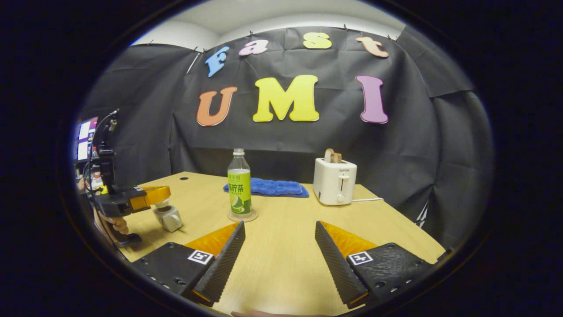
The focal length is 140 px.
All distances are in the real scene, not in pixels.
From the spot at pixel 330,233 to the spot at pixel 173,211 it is 35 centimeters.
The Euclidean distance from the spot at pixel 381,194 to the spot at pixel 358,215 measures 34 centimeters.
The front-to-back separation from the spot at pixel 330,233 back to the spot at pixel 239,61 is 65 centimeters.
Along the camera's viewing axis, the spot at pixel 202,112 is 86 centimeters out.
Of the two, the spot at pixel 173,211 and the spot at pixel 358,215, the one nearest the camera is the spot at pixel 173,211.
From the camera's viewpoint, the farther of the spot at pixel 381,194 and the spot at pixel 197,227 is the spot at pixel 381,194.
